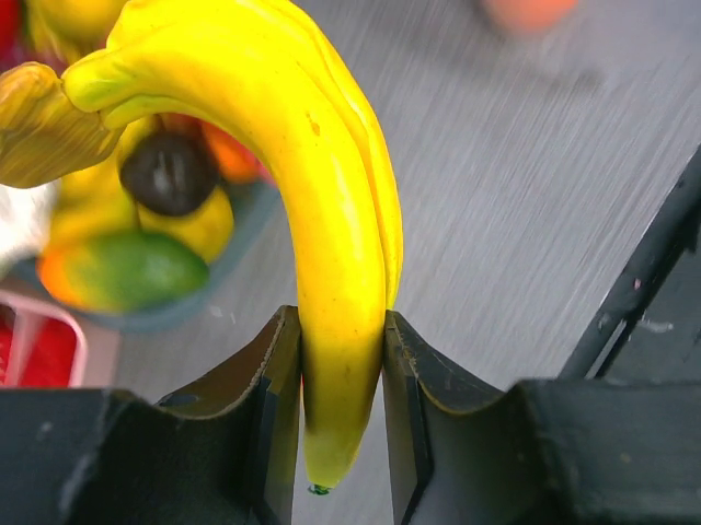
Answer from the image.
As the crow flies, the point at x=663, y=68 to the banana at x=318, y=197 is 41 cm.
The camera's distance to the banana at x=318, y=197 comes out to 12 cm.
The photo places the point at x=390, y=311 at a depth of 14 cm.
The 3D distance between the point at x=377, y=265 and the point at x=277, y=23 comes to 8 cm.
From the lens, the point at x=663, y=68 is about 37 cm away.
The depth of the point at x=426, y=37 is 37 cm.
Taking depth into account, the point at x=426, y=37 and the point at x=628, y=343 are 35 cm apart.
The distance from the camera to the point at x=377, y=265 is 13 cm.
